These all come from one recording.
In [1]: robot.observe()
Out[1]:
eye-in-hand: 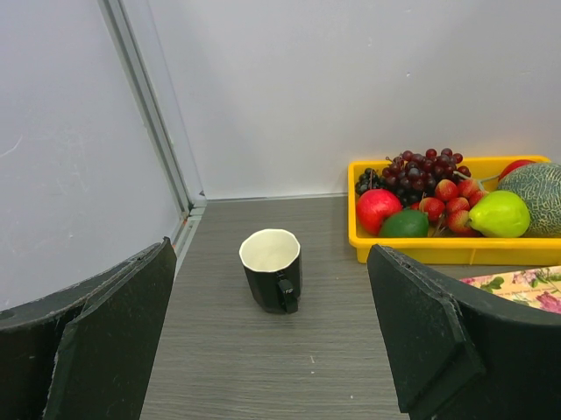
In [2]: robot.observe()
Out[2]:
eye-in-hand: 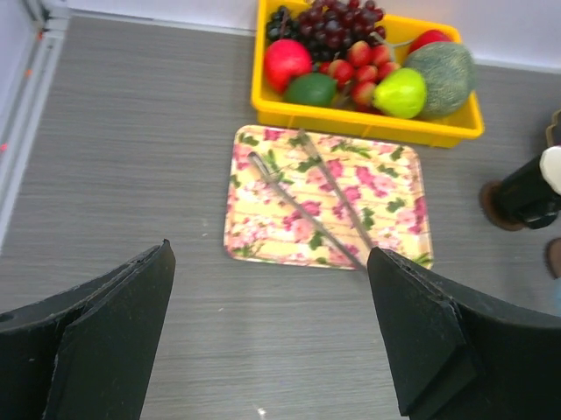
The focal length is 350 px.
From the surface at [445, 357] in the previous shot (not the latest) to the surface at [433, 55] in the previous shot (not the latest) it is 24.4 inches.
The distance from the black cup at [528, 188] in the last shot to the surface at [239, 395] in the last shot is 18.8 inches.
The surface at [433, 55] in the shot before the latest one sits 22.8 inches from the camera.
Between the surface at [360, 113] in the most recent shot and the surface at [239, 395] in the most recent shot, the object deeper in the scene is the surface at [360, 113] in the most recent shot.
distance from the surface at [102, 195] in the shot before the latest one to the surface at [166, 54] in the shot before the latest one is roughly 11.1 inches
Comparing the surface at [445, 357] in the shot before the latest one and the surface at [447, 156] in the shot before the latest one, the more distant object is the surface at [447, 156] in the shot before the latest one.
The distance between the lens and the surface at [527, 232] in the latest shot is 21.8 inches.
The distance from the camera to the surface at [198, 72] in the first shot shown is 24.9 inches.
